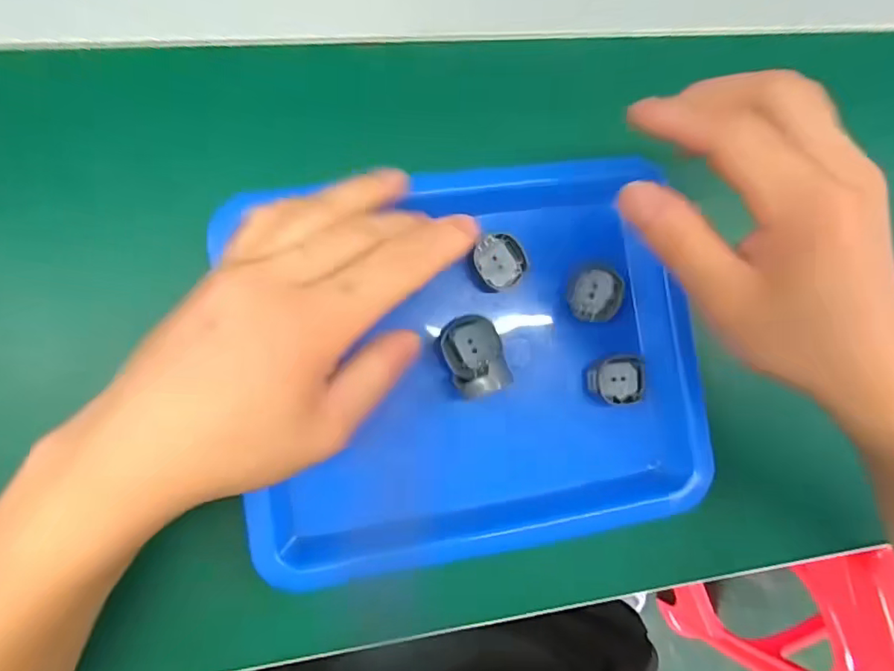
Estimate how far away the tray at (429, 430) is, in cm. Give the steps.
Edge pixels: (244, 496), (705, 405)
True span ~ 23.1 cm
Span in the image = sqrt((705 - 244)**2 + (496 - 405)**2) = 470 px
Focal length ~ 560 px
Distance from the camera = focal length * true span / span in the image = 560 * 23.1 / 470 = 27.5 cm
